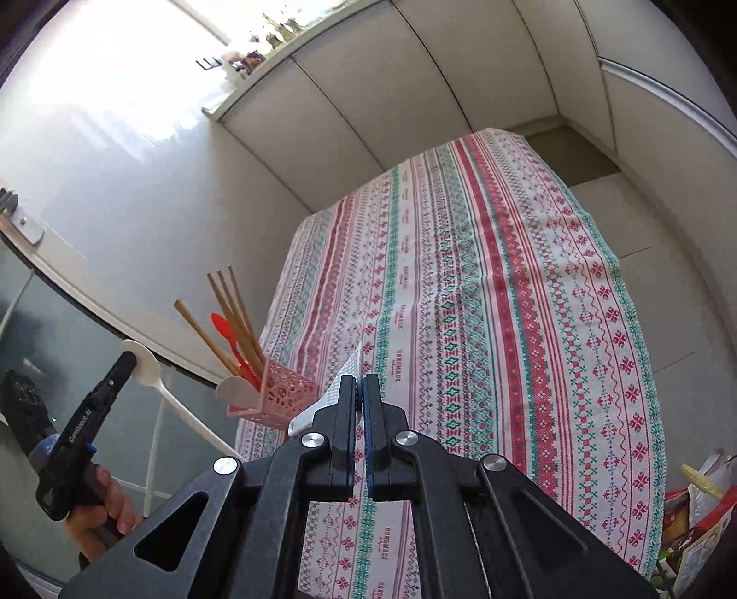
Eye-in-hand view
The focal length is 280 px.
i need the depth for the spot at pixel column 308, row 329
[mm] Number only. 489
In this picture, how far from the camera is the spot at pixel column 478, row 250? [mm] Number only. 365
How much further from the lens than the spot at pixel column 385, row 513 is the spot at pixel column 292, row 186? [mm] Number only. 915
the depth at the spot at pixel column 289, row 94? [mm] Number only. 799
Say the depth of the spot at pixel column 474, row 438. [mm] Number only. 247
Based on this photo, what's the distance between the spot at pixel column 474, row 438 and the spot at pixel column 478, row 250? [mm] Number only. 249
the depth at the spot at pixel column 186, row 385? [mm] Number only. 495
